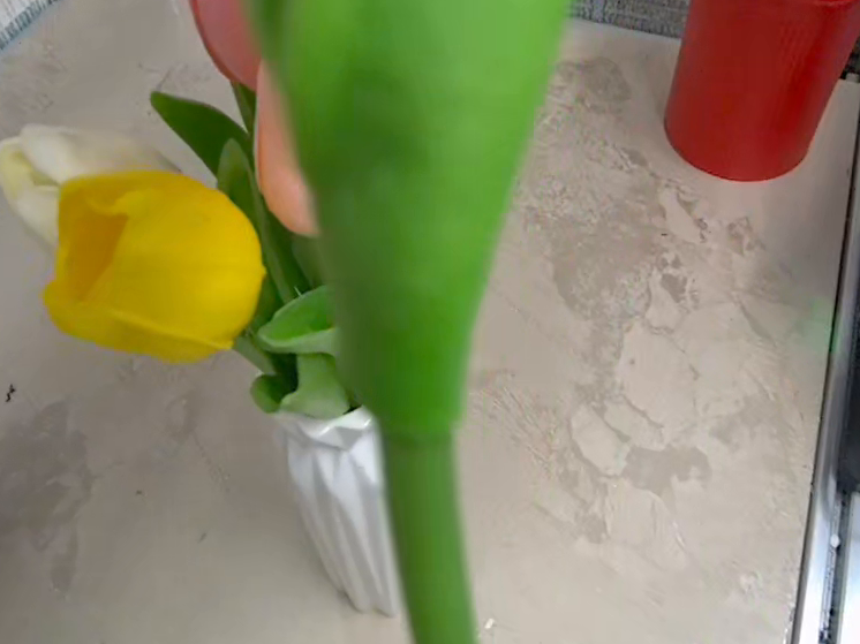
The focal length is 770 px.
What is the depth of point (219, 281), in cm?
14.4
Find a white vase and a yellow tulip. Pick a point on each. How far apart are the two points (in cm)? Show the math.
White vase: pixel (333, 449), depth ≈ 27.8 cm
Yellow tulip: pixel (156, 267), depth ≈ 13.4 cm
Gap across the image ≈ 5.3 cm
Depth gap = 27.8 − 13.4 = 14.4 cm
Distance = √(gap across the image² + depth gap²) = √(5.3² + 14.4²) = 15.3 cm
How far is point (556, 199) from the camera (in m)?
0.563
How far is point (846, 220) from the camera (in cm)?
53.7
